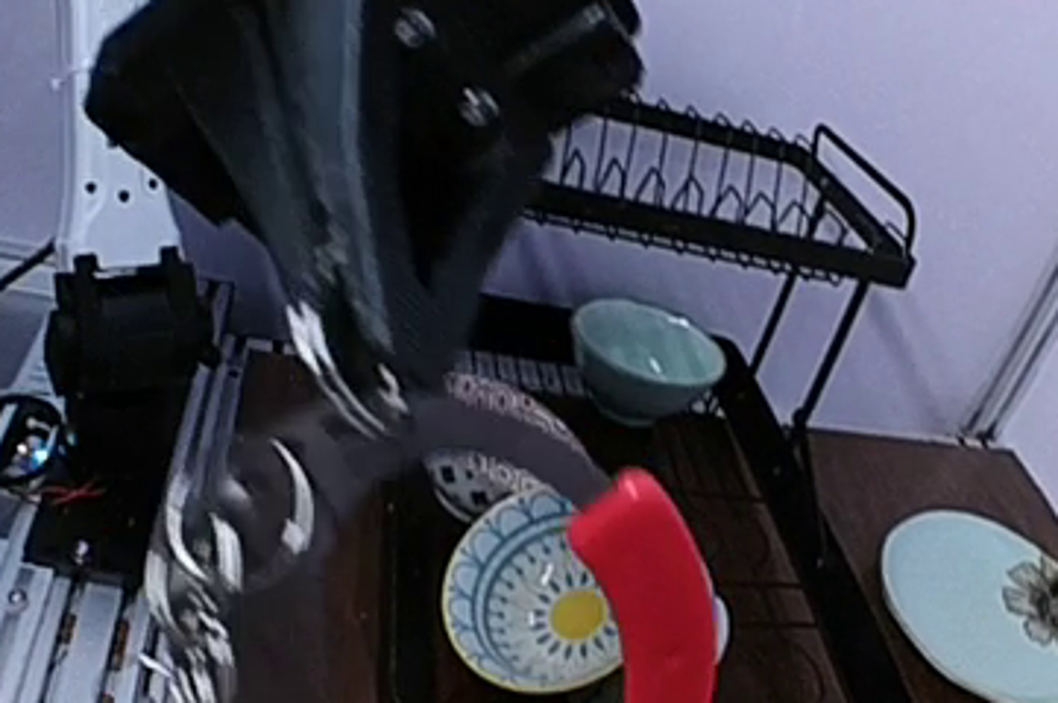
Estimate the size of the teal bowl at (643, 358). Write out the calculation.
True span ~ 11.3 cm
Opposite edges: (578, 361), (725, 361)
Apparent span = 725 - 578 = 147 px
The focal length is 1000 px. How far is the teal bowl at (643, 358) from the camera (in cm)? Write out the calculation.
Depth = focal length * true span / apparent span = 1000 * 11.3 / 147 = 76.9 cm
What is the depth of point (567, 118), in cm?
19.6
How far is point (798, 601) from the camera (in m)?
0.613
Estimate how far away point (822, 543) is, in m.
0.606
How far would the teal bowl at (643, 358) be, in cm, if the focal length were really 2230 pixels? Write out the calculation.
Depth = focal length * true span / apparent span = 2230 * 11.3 / 147 = 171.4 cm
